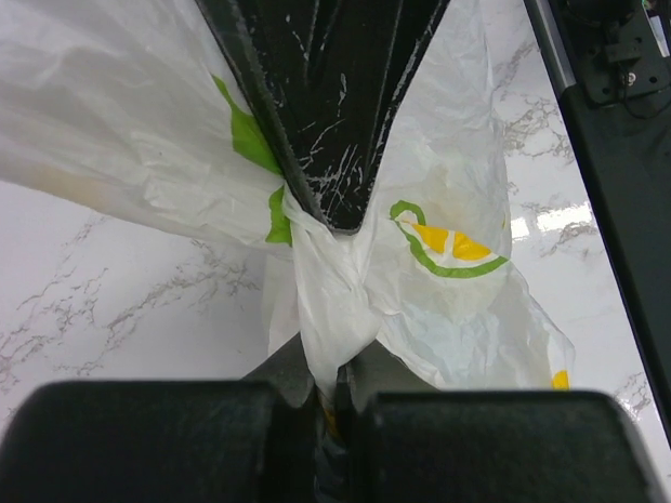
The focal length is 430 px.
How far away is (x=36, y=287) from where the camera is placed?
0.409 m

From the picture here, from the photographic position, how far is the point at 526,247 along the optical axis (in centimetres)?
36.1

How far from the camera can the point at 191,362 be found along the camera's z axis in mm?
377

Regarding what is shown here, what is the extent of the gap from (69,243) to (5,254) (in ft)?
0.227

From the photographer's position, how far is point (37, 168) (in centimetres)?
6.4

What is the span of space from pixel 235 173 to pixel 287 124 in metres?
0.015

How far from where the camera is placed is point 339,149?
0.302ft

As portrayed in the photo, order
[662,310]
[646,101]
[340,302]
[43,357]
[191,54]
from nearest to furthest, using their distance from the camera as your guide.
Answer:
[191,54] < [340,302] < [662,310] < [646,101] < [43,357]

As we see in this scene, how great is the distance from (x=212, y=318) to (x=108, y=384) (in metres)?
0.363

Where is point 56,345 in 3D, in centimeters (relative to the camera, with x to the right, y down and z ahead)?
(-26.2, 8.8, 39.5)

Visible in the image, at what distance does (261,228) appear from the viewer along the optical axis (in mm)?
95

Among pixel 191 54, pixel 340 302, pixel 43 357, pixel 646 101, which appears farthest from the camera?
pixel 43 357

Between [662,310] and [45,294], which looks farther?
[45,294]

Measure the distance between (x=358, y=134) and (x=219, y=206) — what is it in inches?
1.34

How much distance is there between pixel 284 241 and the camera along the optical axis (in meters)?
0.099

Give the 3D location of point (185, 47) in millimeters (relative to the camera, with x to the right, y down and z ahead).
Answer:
(-25, -34, 71)

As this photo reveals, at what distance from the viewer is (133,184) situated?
7.3cm

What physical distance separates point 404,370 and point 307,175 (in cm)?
4.5

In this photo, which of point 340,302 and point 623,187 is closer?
point 340,302

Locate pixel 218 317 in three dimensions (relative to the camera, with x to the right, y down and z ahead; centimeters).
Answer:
(-10.6, 5.9, 38.2)

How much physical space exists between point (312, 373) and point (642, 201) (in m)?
0.382

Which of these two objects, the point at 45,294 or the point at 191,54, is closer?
the point at 191,54

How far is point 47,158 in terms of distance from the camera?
63 mm
